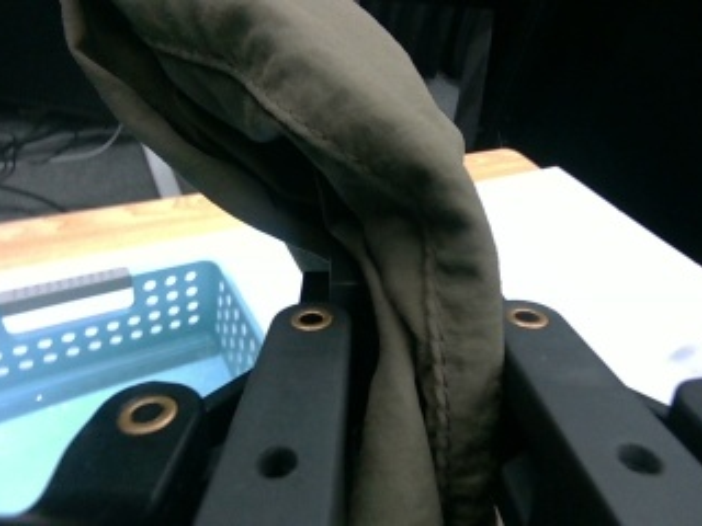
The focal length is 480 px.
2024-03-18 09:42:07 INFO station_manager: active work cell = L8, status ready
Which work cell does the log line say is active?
Work cell L8
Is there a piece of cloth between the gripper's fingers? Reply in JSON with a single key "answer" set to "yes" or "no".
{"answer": "yes"}
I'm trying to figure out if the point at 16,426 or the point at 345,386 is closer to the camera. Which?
The point at 345,386.
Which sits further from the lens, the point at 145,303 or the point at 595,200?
The point at 595,200.
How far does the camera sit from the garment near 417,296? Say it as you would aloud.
Seven centimetres.
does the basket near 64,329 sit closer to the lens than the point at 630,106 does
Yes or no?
Yes.
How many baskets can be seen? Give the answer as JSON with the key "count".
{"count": 1}
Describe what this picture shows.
A black gripper holds a piece of olive-brown stitched fabric above a white surface with wooden edging, with a blue perforated basket to the left.
